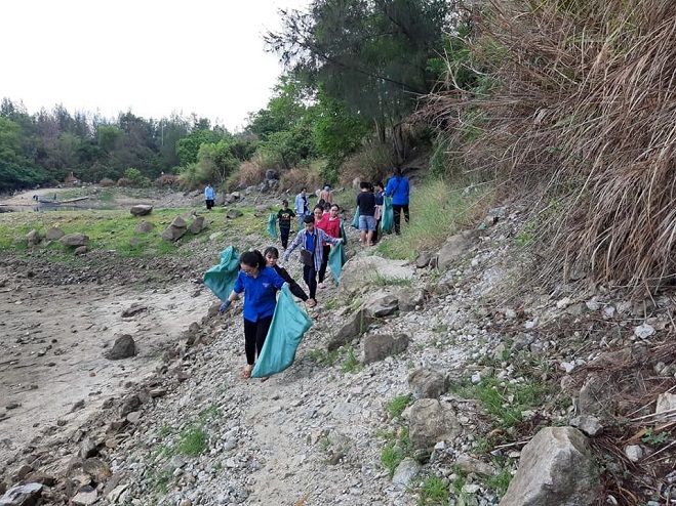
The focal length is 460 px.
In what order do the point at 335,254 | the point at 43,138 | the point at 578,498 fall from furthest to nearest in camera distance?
1. the point at 43,138
2. the point at 335,254
3. the point at 578,498

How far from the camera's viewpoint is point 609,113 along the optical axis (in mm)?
3262

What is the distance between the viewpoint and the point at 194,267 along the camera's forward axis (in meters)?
13.9

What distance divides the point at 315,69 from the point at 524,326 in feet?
45.5

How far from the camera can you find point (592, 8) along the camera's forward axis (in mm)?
3823

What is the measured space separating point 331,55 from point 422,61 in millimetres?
3030

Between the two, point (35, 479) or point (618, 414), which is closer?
point (618, 414)

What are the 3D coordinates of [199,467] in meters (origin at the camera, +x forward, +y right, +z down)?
(3.82, -1.16, 1.80)

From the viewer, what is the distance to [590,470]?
2.19 metres

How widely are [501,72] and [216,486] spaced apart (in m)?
4.40

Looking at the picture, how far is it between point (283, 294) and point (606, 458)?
341 cm

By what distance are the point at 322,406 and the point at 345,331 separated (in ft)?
3.93

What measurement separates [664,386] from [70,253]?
17.7 metres

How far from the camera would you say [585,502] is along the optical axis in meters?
2.14

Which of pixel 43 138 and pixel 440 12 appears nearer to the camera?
pixel 440 12

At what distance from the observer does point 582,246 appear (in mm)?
3563

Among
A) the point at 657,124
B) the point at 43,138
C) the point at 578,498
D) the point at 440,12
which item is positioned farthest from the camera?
the point at 43,138

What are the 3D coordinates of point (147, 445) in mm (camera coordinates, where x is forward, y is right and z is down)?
(4603, -1928, 1944)

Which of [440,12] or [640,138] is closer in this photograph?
[640,138]

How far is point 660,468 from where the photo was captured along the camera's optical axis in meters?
2.16

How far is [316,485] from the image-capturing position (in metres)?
3.16

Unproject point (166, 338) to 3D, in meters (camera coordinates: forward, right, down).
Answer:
(8.76, -3.29, 1.65)

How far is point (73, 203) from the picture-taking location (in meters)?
35.6
